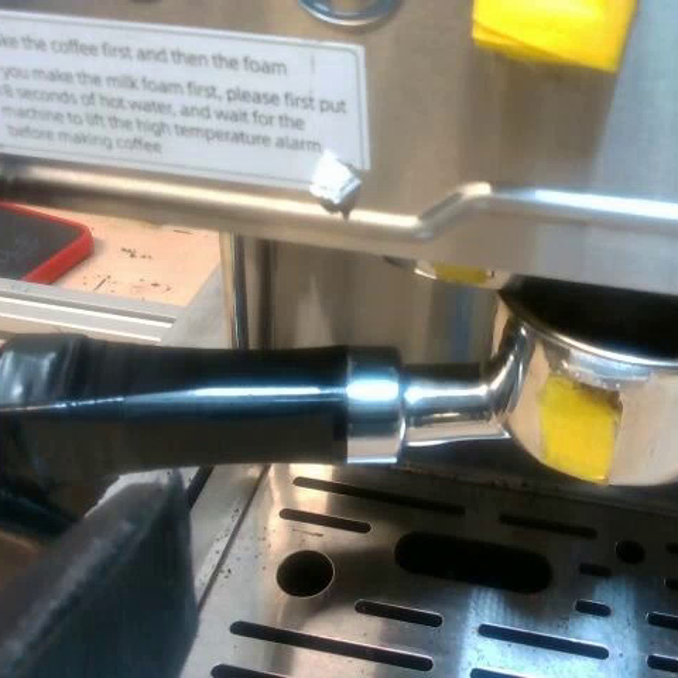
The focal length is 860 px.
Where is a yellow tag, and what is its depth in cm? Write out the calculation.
Pixel: (555, 30)
Opposite edges: (472, 36), (626, 36)
Apparent span = 626 - 472 = 154 px
True span: about 2.2 cm
Distance = focal length * true span / apparent span = 860 * 2.2 / 154 = 12.3 cm
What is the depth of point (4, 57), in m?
0.14
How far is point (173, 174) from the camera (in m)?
0.15
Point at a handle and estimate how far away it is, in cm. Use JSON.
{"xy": [194, 401], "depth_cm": 19.5}
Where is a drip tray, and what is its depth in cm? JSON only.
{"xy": [478, 564], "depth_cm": 30.8}
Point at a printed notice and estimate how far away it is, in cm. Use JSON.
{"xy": [165, 98], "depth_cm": 14.2}
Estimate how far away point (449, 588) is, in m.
0.30
